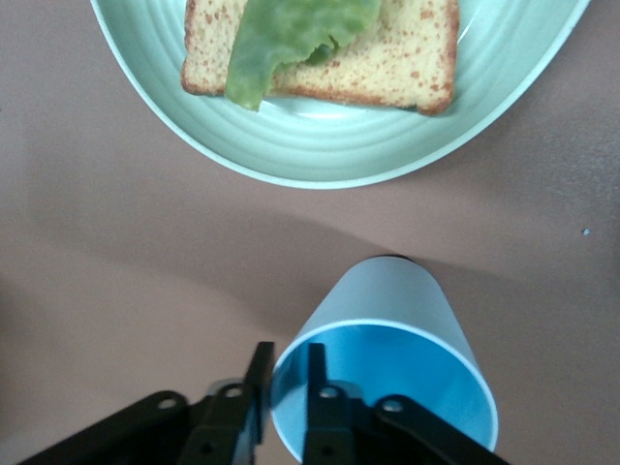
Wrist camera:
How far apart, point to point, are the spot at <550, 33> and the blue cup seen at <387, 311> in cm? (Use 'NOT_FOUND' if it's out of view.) 11.4 centimetres or so.
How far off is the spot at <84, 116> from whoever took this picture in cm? 20.7 centimetres.
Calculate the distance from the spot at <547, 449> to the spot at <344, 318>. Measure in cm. approx 18.0 centimetres
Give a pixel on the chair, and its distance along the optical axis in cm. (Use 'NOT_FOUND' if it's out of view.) NOT_FOUND
